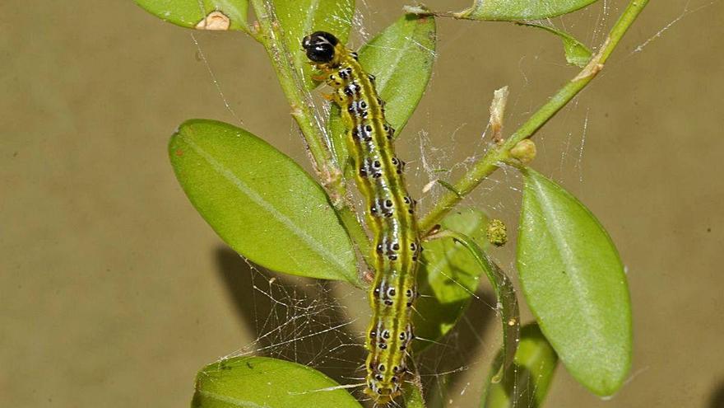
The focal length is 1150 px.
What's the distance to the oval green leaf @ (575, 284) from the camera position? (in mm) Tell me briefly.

Measured from the camera, the oval green leaf @ (575, 284) is 94 mm away.

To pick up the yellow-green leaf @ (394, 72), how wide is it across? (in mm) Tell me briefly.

The yellow-green leaf @ (394, 72) has a width of 7 mm.

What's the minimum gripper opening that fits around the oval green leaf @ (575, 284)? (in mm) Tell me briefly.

In reality, the oval green leaf @ (575, 284) is 8 mm wide.

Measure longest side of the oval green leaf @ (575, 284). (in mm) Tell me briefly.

From one end to the other, the oval green leaf @ (575, 284) is roughly 19 mm.

